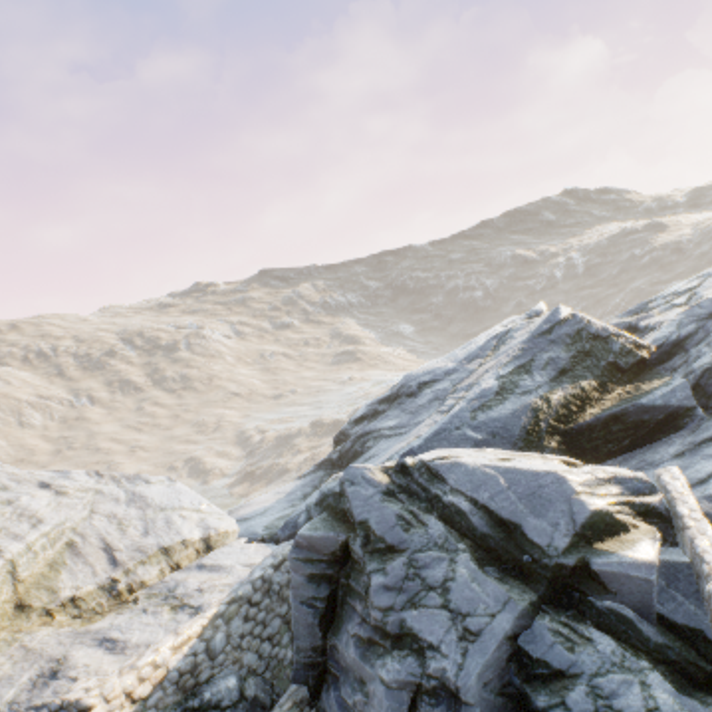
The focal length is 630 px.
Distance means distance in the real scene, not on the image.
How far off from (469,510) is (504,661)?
258 centimetres

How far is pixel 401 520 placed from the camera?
10.9 meters

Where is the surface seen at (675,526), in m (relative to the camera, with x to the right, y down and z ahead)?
(5.65, 3.03, 10.49)

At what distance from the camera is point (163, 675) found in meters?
10.4

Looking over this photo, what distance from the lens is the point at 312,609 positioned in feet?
39.3

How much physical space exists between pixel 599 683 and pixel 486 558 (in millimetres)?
2557

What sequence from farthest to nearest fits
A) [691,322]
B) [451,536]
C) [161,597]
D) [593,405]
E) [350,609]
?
[691,322] → [593,405] → [161,597] → [350,609] → [451,536]

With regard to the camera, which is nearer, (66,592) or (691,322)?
(66,592)

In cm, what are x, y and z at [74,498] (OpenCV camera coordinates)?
(-814, 429, 1957)

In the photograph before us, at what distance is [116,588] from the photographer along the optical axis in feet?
51.2

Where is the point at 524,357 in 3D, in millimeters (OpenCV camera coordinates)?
(4544, 104, 16473)

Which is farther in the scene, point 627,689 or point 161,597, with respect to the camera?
point 161,597

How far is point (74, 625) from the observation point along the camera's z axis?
14171mm

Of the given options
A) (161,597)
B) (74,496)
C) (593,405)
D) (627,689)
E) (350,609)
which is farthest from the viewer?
(74,496)

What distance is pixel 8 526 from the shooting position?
1709 centimetres

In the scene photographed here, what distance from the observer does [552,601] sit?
31.0ft

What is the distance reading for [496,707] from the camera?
27.9 feet

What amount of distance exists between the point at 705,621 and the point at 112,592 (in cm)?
1290

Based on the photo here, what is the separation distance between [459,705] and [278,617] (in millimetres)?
5723

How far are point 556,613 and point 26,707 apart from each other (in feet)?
29.2

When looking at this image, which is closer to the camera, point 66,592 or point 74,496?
point 66,592

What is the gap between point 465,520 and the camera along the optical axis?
10614 mm

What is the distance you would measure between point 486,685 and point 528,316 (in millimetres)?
13098
